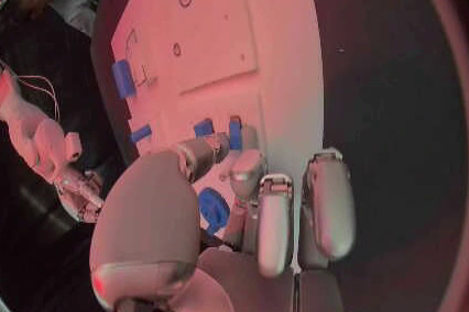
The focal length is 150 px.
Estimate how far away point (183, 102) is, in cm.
18.9
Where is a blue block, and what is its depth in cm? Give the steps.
Pixel: (121, 69)
Edges: (118, 60), (128, 95)
Span in pixels = sqrt((128 - 118)^2 + (95 - 60)^2) = 36 px
Physical span ≈ 5.9 cm
Depth = focal length * physical span / span in pixels = 150 * 5.9 / 36 = 24.6 cm
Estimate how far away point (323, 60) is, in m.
0.080
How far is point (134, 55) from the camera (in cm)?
18.8
